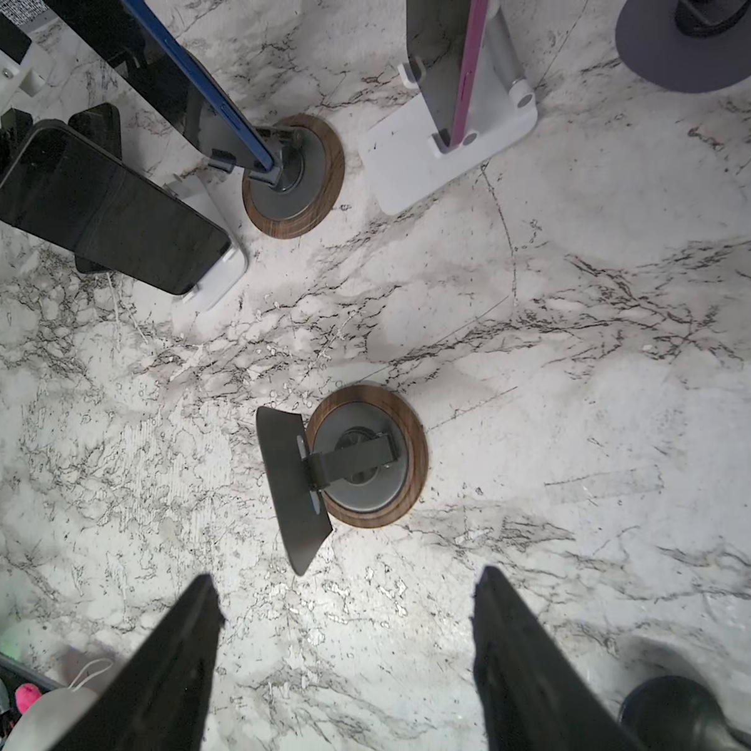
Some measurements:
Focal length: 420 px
Should the gripper head right in the camera's view if it wants to get sideways closer to the blue phone at [166, 37]? No.
From the camera's perspective, if the gripper moves sideways to knock the blue phone at [166, 37] aside, is the gripper side closest to the blue phone at [166, 37] its right or left? Left.
